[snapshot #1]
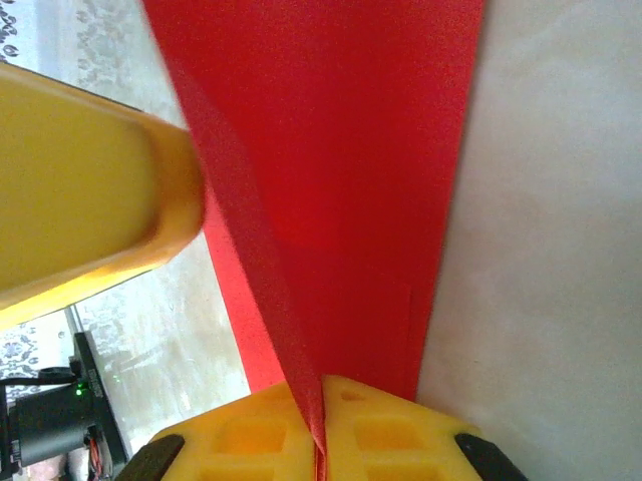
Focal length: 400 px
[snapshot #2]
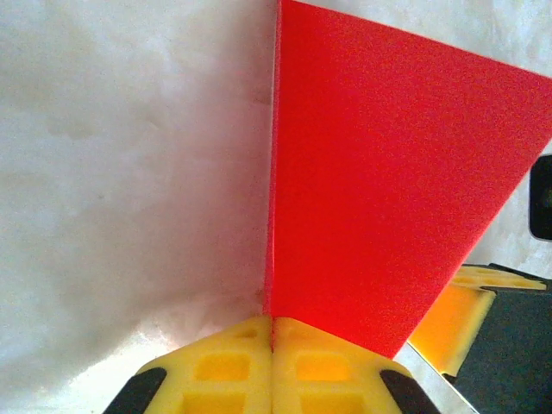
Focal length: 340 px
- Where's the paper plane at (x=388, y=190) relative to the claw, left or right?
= right
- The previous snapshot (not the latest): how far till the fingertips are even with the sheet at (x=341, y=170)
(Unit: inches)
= 0.5
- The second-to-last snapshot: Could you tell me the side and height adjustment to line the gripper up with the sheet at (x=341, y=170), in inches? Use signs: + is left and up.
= (-0.1, 2.0)
